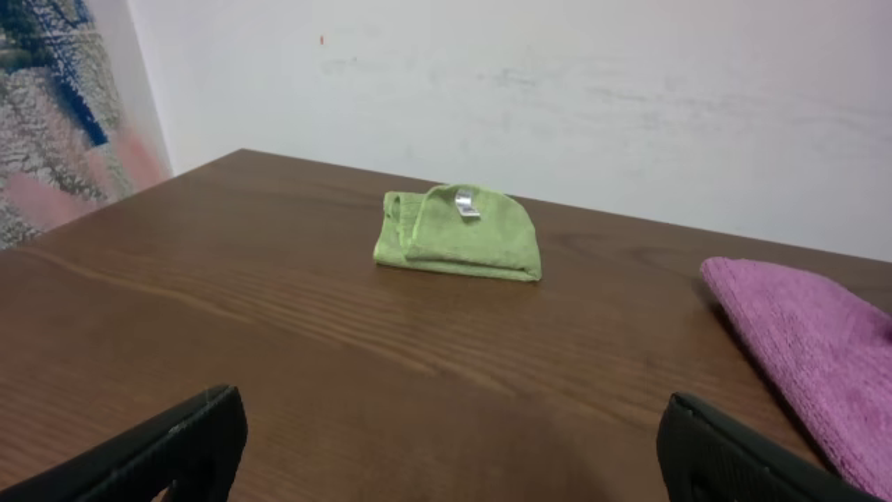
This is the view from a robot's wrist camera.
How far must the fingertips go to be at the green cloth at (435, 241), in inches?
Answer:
14.3 in.
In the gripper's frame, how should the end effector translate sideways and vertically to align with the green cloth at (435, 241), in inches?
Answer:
Left: 0.6 in, down: 4.7 in.
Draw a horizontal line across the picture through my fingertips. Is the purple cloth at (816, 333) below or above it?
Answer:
Above.
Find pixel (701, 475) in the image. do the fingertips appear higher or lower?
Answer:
Higher.
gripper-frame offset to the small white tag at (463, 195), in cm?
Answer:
Right: 1.4 cm, down: 9.3 cm, forward: 40.5 cm.
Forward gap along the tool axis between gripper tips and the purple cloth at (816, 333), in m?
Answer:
0.224 m.
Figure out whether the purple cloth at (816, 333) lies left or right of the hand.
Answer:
Right.
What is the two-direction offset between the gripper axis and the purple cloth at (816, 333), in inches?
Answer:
Right: 11.6 in, down: 5.7 in.
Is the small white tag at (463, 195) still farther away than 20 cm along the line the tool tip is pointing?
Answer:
Yep.
